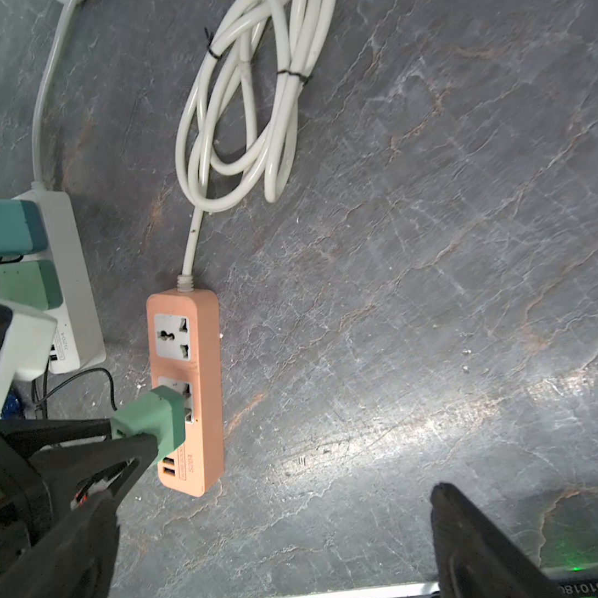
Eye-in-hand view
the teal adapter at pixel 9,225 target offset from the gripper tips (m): left 0.217; up 0.012; forward 0.238
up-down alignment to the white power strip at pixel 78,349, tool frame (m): down 0.094
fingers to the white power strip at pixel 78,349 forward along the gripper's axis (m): 0.230
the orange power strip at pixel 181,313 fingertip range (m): 0.212
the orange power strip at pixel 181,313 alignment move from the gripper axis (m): left 0.071; down 0.041
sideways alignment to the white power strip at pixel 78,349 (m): left 0.181
